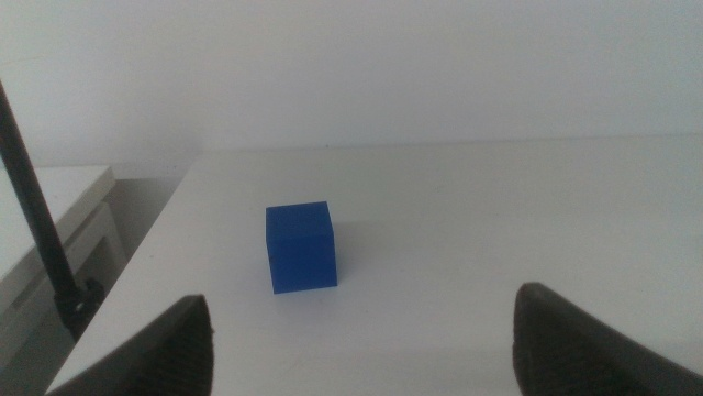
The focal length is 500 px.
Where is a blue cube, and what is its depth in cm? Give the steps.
Pixel: (299, 223)
Opposite edges: (295, 205), (306, 289)
Size in pixels = sqrt((306 - 295)**2 + (289 - 205)**2) = 85 px
Real size ~ 6.7 cm
Depth = focal length * real size / size in pixels = 500 * 6.7 / 85 = 39.4 cm
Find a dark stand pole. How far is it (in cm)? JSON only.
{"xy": [77, 301], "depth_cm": 47.5}
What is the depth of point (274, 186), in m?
0.557
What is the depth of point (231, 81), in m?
0.605
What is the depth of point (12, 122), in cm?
39.9
